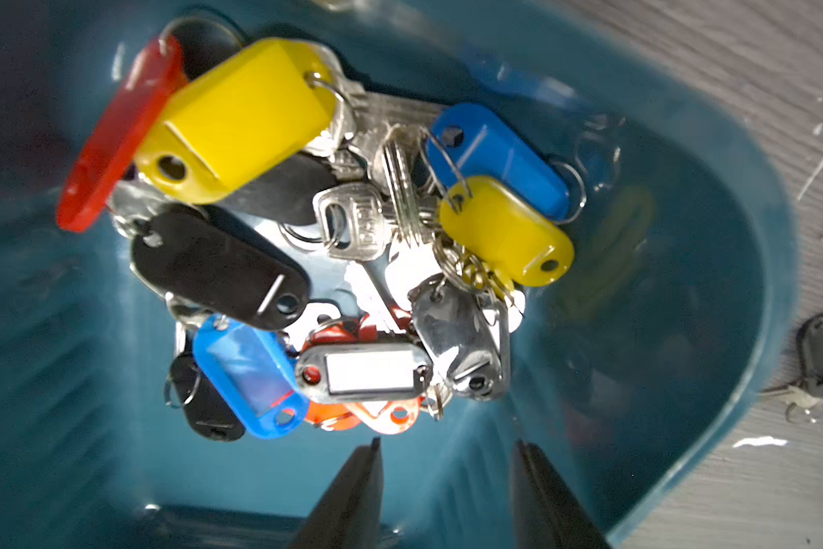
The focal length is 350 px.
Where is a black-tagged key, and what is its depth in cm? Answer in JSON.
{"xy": [190, 258], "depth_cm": 9.8}
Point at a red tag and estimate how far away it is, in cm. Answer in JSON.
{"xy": [156, 77], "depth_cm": 7.7}
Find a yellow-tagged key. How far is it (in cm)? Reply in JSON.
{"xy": [239, 120], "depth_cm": 8.1}
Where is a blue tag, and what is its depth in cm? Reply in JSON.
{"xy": [249, 368], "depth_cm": 11.8}
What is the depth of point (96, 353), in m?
0.113
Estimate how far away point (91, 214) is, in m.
0.081
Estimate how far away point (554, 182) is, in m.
0.100
